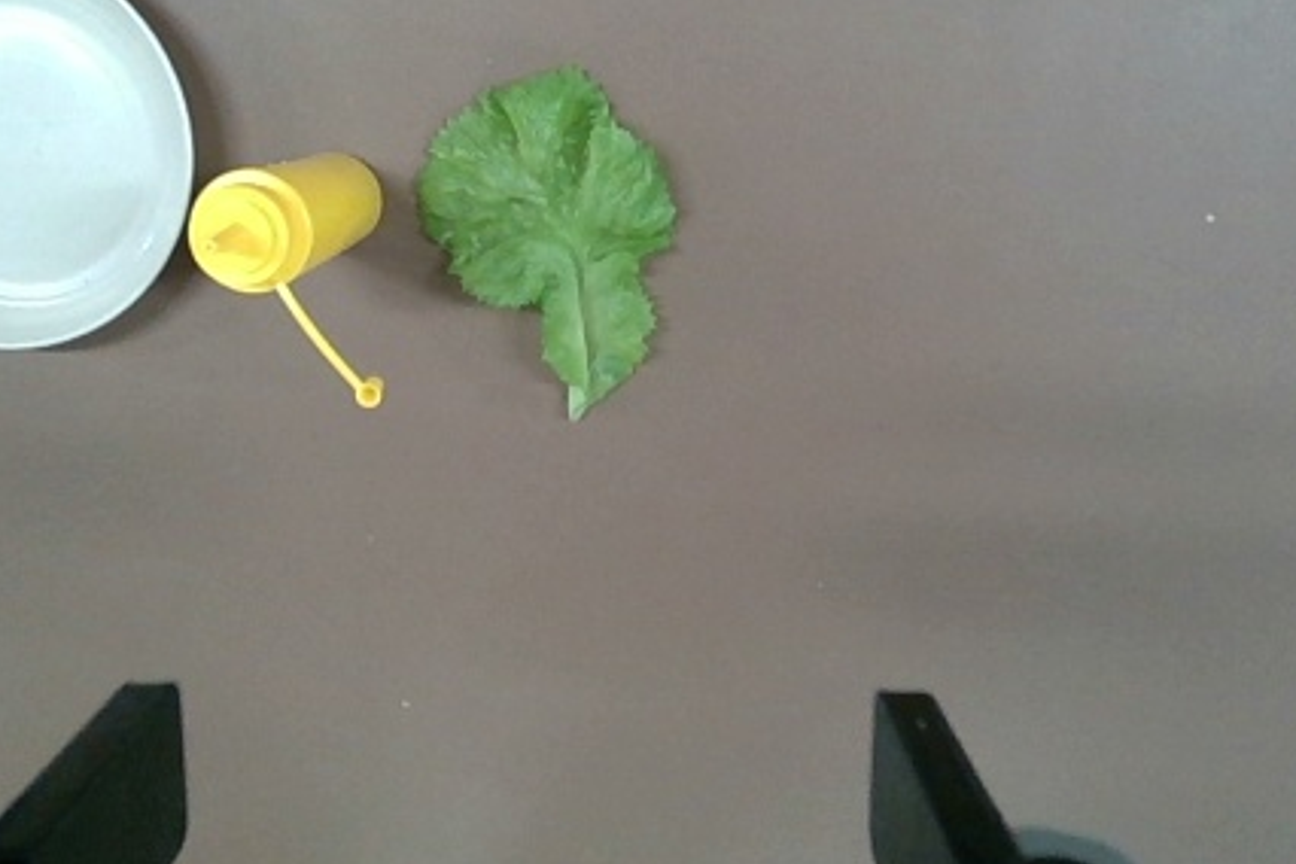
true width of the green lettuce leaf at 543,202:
141 mm
